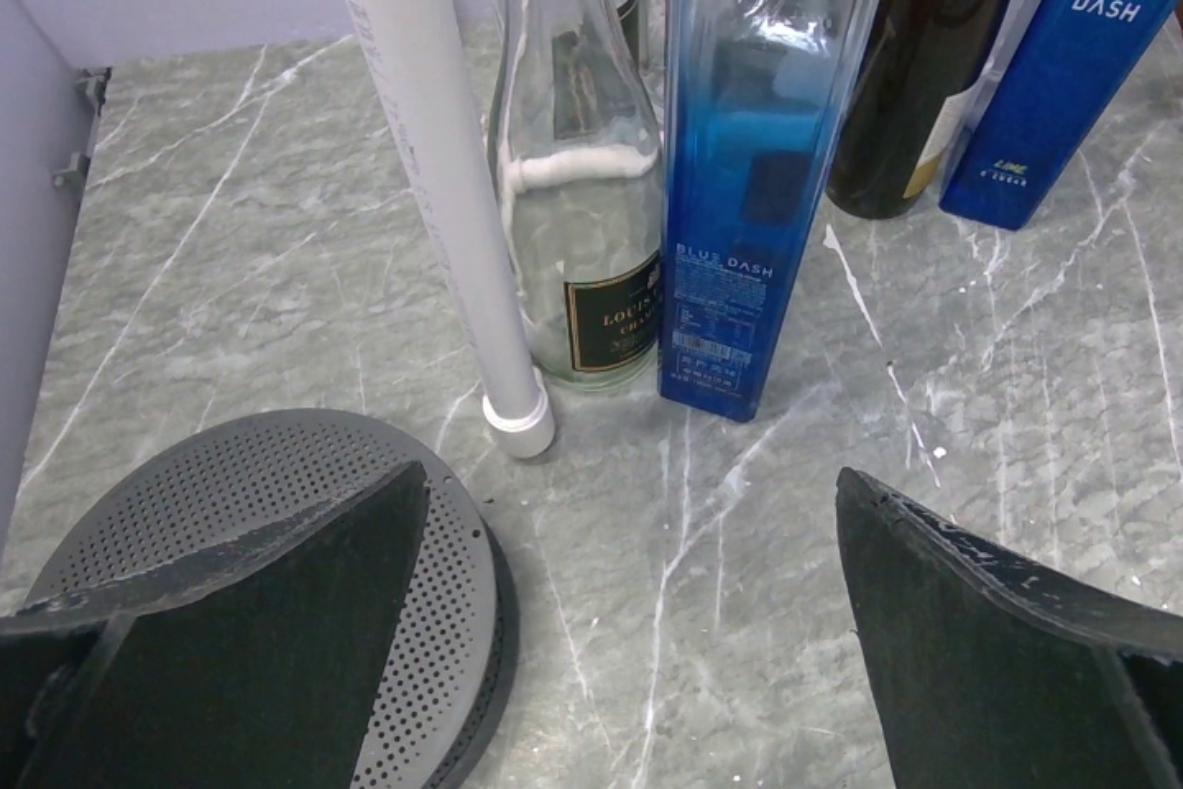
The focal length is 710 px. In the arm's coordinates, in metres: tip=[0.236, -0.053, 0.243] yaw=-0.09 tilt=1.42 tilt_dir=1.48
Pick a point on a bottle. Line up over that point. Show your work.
Bottle: pixel (570, 130)
Spot straight below the gripper: (634, 672)
Error right in the image: about -0.029 m
Error up in the image: about 0.164 m
Image right, in the arm's axes = (cos(yaw), sin(yaw)) = (cos(-0.09), sin(-0.09)) = (0.996, -0.090)
Image up, in the arm's axes = (-sin(yaw), cos(yaw)) = (0.090, 0.996)
Move = error right * image right + error up * image up = -0.029 * (0.996, -0.090) + 0.164 * (0.090, 0.996) = (-0.014, 0.166) m
Target = tip + move = (0.236, -0.053) + (-0.014, 0.166) = (0.222, 0.113) m
Distance to move = sqrt((-0.014)^2 + 0.166^2) = 0.167 m
Lined up before moving (within 0.02 m)? 0.167 >= 0.02, so no
